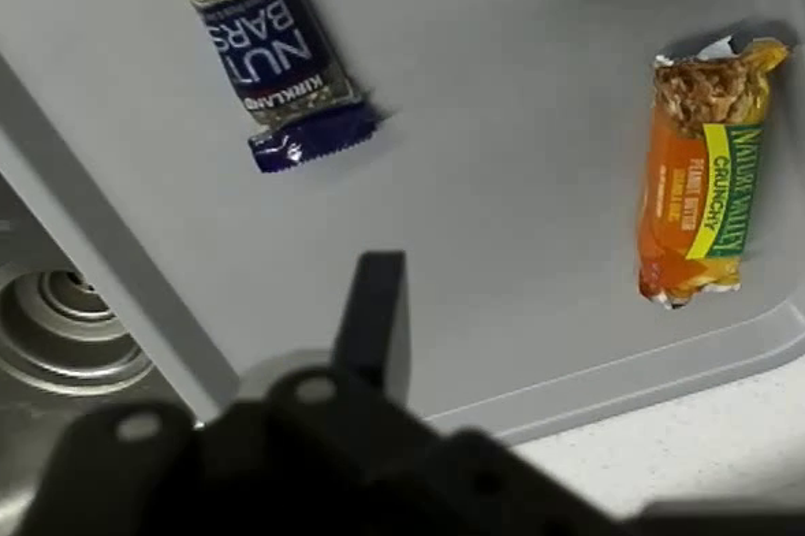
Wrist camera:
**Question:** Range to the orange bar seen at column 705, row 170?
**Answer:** 381mm

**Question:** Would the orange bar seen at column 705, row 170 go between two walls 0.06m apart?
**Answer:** yes

